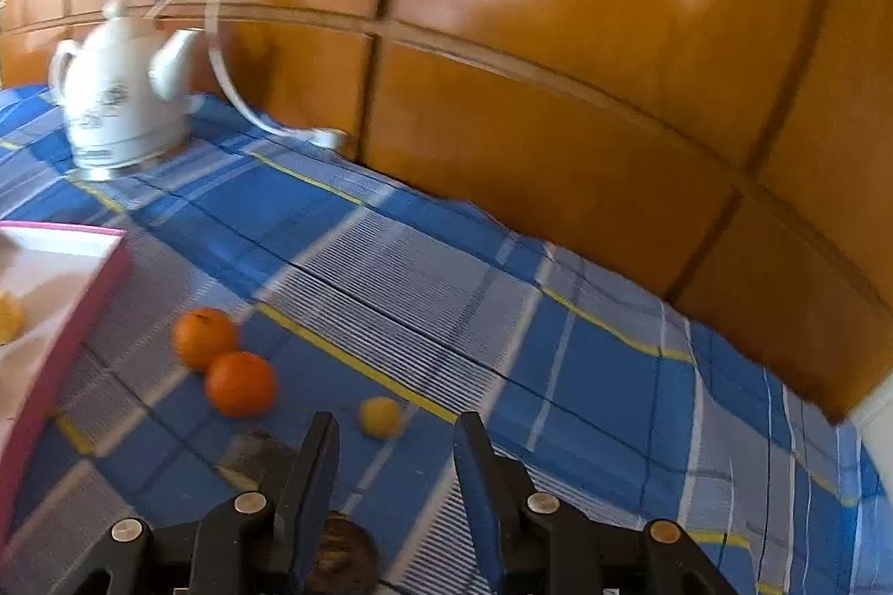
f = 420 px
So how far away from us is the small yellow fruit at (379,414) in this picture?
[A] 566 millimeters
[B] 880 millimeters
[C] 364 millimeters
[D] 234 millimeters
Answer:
[D]
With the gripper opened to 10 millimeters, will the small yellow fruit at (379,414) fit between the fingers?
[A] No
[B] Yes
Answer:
[A]
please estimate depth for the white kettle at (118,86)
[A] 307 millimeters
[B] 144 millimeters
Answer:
[A]
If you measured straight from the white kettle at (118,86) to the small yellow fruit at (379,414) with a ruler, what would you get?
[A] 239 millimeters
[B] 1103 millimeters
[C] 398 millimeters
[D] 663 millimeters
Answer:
[C]
